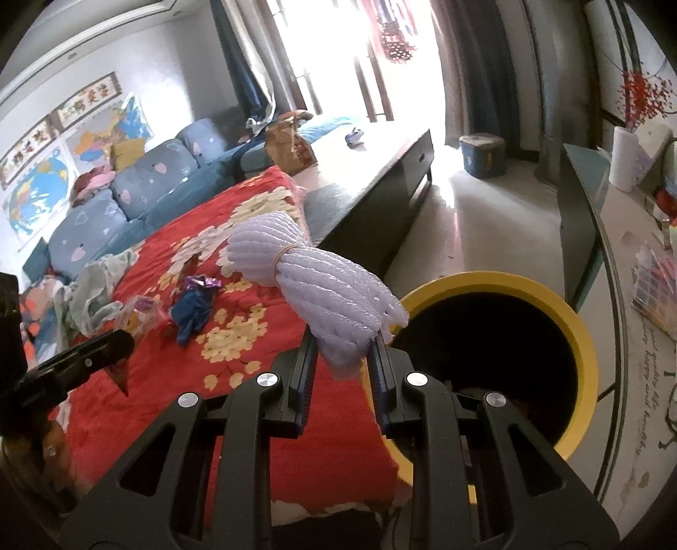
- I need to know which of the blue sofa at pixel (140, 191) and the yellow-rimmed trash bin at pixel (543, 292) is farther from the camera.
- The blue sofa.
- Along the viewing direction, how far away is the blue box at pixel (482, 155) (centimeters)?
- 134.0 centimeters.
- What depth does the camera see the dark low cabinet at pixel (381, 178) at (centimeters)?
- 84.5 centimeters.
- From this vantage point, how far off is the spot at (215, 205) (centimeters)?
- 64.2 centimeters.
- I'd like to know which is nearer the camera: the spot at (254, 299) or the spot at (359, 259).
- The spot at (254, 299).
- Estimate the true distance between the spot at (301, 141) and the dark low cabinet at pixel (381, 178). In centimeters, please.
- 45.7 centimeters.
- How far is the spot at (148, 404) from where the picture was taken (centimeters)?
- 21.4 centimeters.
